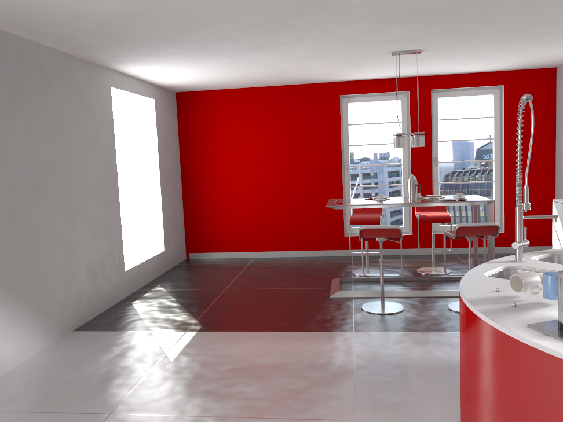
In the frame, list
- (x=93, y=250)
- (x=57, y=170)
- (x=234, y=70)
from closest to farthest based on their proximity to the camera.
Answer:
(x=57, y=170) < (x=93, y=250) < (x=234, y=70)

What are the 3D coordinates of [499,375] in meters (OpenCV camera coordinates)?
(0.81, 0.61, 1.90)

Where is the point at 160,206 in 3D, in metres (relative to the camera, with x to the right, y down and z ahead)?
(-1.69, -0.06, 7.16)

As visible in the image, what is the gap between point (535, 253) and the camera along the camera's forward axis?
3118 millimetres

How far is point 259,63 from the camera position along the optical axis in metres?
5.85

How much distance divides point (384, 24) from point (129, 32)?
2116 millimetres

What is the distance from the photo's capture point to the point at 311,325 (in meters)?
4.68

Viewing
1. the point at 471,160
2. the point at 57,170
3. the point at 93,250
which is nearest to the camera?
the point at 57,170

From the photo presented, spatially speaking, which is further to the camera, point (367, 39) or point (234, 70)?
point (234, 70)

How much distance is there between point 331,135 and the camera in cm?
764

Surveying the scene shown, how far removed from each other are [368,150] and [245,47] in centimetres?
327

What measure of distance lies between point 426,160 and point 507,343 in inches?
233

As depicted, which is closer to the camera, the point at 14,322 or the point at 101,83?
the point at 14,322

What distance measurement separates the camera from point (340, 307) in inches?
204

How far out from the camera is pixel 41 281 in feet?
14.3

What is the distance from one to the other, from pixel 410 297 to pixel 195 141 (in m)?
4.16

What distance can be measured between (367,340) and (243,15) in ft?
9.01

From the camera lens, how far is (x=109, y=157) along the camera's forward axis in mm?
5642

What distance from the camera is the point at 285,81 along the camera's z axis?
7.27 meters

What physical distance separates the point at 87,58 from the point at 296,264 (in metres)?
3.85

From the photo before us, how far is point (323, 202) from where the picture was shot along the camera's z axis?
776 centimetres

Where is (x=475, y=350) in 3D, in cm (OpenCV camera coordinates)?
(79, 57, 209)

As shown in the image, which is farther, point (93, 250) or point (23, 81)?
point (93, 250)
